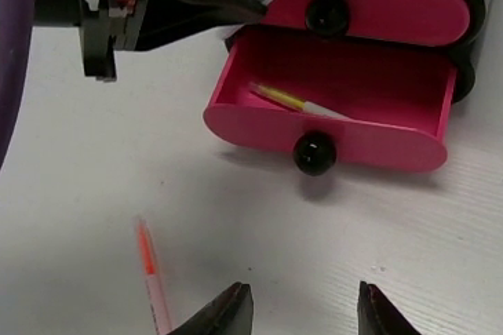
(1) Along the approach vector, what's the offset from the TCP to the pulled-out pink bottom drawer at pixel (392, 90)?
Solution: approx. 10.7 inches
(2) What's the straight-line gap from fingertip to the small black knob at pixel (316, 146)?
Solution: approx. 9.2 inches
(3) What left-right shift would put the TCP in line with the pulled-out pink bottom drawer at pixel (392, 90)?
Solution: right 2.2 inches
